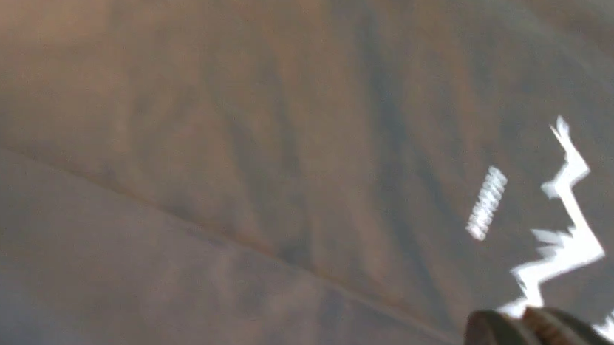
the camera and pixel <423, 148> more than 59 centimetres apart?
No.
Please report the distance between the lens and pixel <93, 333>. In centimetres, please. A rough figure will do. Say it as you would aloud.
Twenty-nine centimetres.
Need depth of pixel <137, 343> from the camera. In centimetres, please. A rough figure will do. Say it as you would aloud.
Twenty-nine centimetres.
